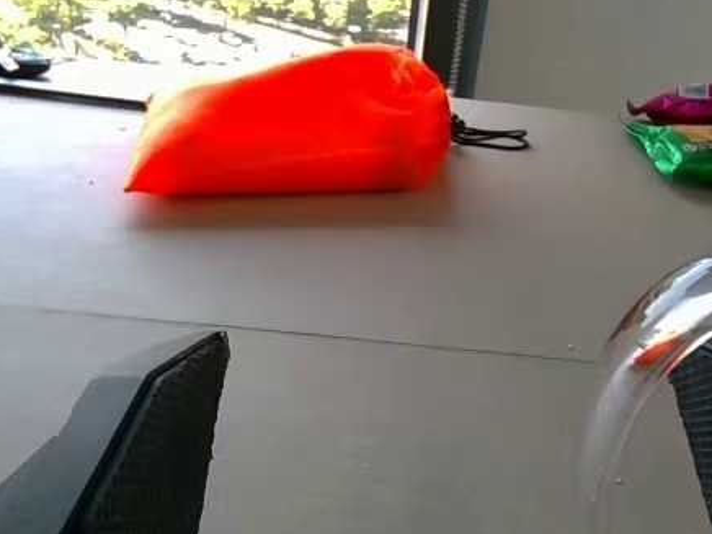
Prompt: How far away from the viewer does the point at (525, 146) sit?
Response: Roughly 445 mm from the viewpoint.

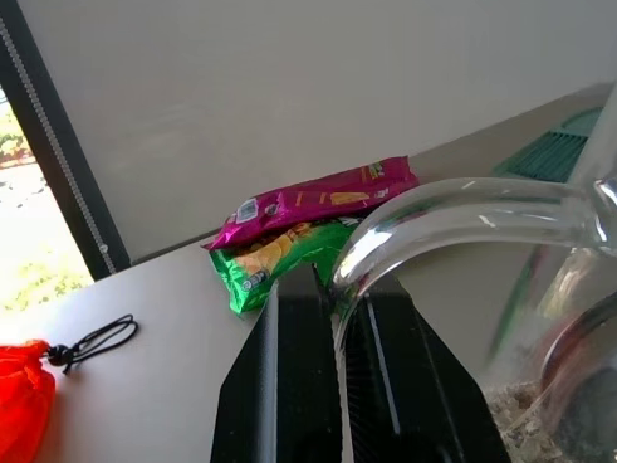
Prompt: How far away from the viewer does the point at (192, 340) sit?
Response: Roughly 363 mm from the viewpoint.

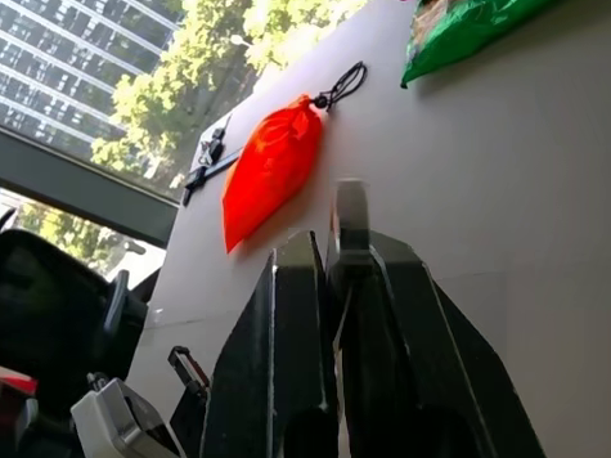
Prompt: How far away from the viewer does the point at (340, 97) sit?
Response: Roughly 591 mm from the viewpoint.

